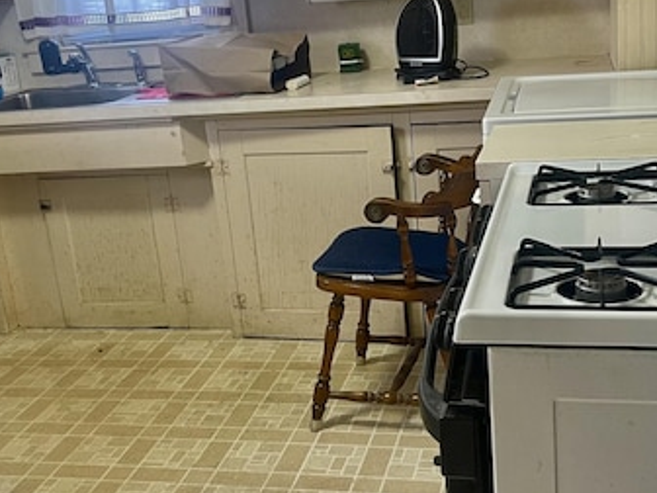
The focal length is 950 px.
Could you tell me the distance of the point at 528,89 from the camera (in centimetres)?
240

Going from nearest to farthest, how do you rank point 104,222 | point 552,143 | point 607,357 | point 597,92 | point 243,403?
point 607,357, point 552,143, point 597,92, point 243,403, point 104,222

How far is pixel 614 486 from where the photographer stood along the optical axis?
3.51ft

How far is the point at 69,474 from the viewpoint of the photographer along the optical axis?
247cm

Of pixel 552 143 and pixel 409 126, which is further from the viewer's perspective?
pixel 409 126

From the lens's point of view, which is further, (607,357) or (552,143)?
(552,143)

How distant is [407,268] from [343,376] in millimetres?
591

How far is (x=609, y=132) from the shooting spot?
1.87 m

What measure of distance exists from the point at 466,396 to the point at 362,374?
1694 millimetres

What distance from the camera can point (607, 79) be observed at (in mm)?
2391

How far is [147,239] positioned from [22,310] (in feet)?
1.92

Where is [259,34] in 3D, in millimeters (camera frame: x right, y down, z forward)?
(-236, -724, 3239)

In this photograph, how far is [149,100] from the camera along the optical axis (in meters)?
3.00

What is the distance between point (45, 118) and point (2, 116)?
0.16 m

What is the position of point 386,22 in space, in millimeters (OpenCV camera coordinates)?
(195, -758, 3203)

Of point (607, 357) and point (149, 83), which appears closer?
point (607, 357)

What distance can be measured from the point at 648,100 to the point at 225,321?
1.69 m

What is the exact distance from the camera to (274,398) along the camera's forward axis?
108 inches

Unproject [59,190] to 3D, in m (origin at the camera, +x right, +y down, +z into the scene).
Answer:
(-0.91, -0.19, 3.25)

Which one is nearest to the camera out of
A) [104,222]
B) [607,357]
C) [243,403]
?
[607,357]

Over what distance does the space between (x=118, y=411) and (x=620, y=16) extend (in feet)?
5.79

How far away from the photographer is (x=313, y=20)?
3.25m

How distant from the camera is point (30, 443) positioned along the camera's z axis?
2.65 metres
